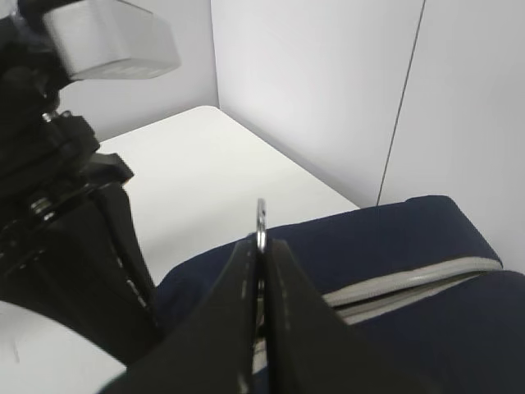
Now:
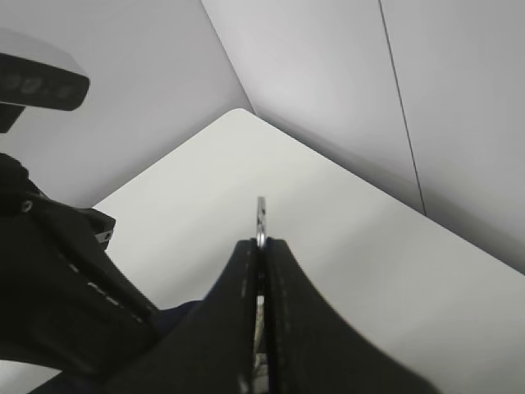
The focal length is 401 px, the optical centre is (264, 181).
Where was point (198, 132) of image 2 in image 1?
[166, 115]
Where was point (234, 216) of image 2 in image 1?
[216, 197]
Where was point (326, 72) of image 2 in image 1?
[328, 100]
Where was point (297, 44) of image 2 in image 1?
[309, 71]
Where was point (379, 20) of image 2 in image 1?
[402, 78]
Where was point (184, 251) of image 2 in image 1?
[165, 219]
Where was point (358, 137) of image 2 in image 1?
[334, 157]
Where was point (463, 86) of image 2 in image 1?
[449, 140]
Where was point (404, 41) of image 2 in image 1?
[416, 98]
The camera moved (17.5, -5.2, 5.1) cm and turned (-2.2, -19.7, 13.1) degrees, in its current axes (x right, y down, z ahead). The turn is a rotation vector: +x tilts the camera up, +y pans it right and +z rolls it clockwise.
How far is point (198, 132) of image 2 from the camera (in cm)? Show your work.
In image 1: (166, 115)
Lens distortion: small
Corrected for the turn = (166, 115) rotated by (2.2, 19.7, -13.1) degrees = (291, 109)
Shift in x = 291 - 198 = 93 px
Pixels from centre = 291 - 264 = 27 px
Depth = (focal length * move right - pixels from centre * move ahead) / shift = (401 * 17.5 - 27 * 5.1) / 93 = (7017.5 - 137.7) / 93 = 6879.8 / 93 = 74.0 cm
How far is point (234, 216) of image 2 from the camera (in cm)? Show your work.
In image 1: (216, 197)
Lens distortion: small
Corrected for the turn = (216, 197) rotated by (2.2, 19.7, -13.1) degrees = (358, 176)
Shift in x = 358 - 234 = 124 px
Pixels from centre = 358 - 264 = 94 px
Depth = (focal length * move right - pixels from centre * move ahead) / shift = (401 * 17.5 - 94 * 5.1) / 124 = (7017.5 - 479.4) / 124 = 6538.1 / 124 = 52.7 cm
